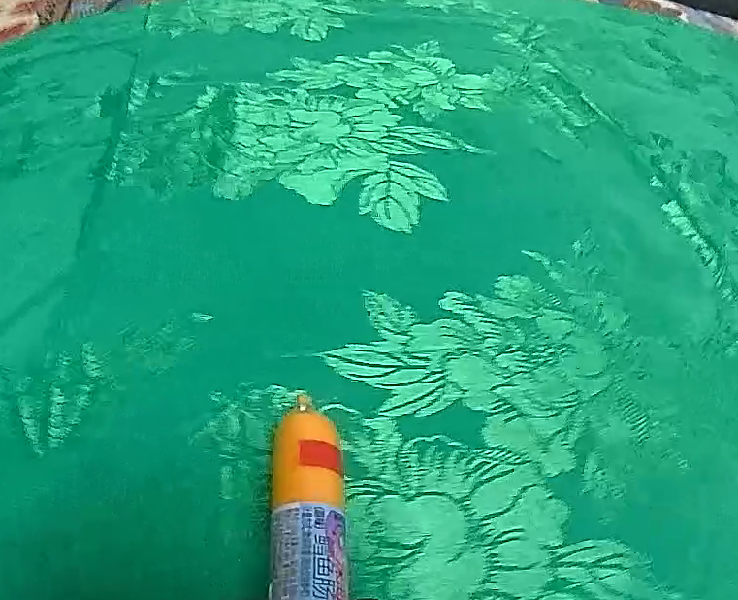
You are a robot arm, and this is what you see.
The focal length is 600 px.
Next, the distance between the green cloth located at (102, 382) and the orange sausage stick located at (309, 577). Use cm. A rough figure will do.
approx. 9 centimeters

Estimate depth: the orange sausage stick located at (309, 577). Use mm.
approx. 106 millimeters

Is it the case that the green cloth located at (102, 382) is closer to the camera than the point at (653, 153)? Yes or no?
yes

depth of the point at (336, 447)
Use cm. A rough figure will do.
approx. 13 centimeters

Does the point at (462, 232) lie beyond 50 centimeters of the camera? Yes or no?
no

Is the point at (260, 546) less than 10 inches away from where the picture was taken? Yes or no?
yes

